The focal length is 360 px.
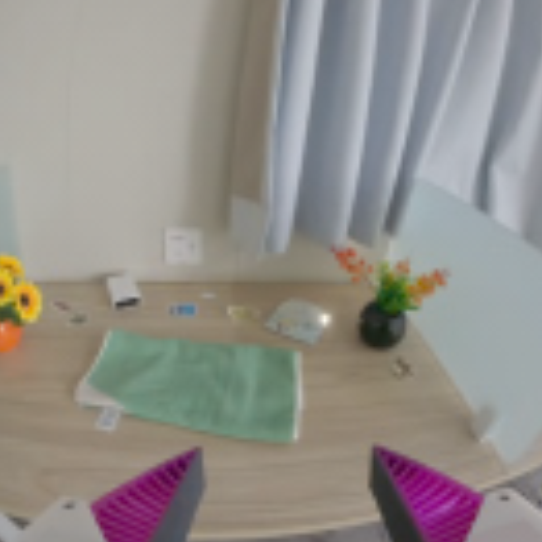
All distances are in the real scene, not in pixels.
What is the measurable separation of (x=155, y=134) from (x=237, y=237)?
0.961 feet

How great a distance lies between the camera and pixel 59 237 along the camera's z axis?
77.6 centimetres

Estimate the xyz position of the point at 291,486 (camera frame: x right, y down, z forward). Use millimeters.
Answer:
(26, 289, 429)

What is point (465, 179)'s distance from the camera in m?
0.917

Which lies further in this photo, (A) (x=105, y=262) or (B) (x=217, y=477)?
(A) (x=105, y=262)

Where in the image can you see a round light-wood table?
(76,448)

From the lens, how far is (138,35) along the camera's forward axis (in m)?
0.595

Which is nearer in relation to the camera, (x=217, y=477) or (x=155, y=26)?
(x=217, y=477)

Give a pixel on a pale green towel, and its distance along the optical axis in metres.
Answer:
(208, 378), 0.568 metres

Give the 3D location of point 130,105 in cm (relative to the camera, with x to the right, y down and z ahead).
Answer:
(-29.9, -36.0, 67.1)

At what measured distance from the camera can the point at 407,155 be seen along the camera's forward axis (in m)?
0.760

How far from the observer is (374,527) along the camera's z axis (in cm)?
106.8

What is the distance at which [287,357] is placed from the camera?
24.73 inches

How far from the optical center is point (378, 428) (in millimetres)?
534

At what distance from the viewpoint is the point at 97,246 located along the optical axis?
2.640 ft

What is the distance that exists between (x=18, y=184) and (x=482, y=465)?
3.675ft

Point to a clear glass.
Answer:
(312, 324)

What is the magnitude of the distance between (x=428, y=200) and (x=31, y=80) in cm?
93.5

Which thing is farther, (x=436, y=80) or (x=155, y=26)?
(x=436, y=80)

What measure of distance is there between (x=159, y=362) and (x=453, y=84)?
916 millimetres
